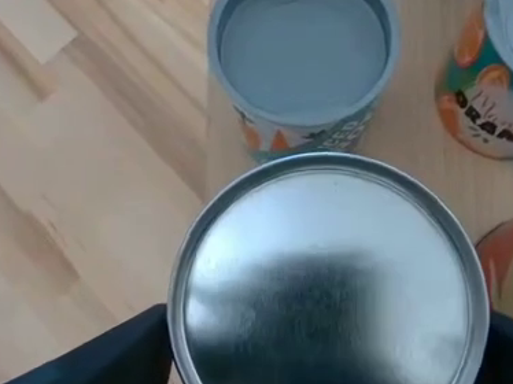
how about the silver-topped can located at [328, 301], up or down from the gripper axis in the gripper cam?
Up.

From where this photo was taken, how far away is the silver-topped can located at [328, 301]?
I'd say 0.10 m.

